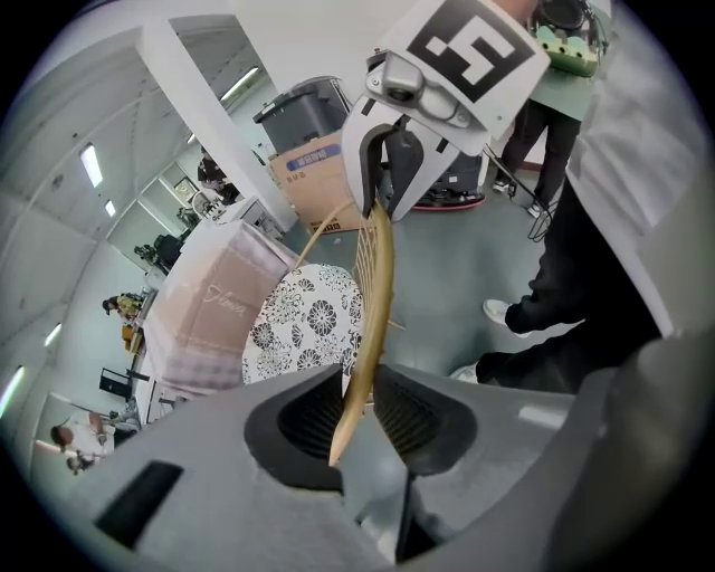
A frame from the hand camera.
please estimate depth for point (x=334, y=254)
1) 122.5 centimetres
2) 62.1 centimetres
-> 1
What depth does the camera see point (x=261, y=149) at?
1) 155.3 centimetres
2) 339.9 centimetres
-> 2
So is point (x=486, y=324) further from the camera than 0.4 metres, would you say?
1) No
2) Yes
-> 2
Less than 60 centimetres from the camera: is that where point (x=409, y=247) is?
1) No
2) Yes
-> 1
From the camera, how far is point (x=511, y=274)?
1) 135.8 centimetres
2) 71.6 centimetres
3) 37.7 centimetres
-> 2
